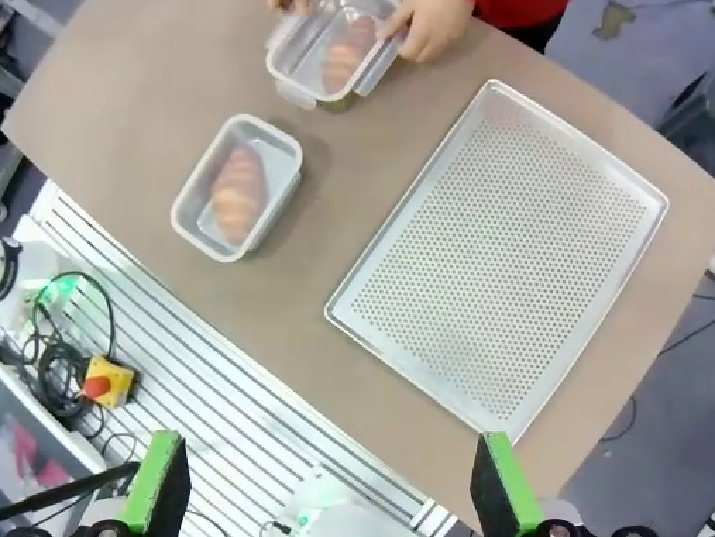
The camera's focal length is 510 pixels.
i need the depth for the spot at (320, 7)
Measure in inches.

27.9 inches

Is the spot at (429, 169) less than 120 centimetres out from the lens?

Yes

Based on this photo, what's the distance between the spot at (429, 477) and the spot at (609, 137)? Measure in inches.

20.8 inches

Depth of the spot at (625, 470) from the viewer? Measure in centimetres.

135.5 centimetres

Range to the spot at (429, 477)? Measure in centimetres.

63.4 centimetres

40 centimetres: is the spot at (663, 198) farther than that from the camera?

Yes

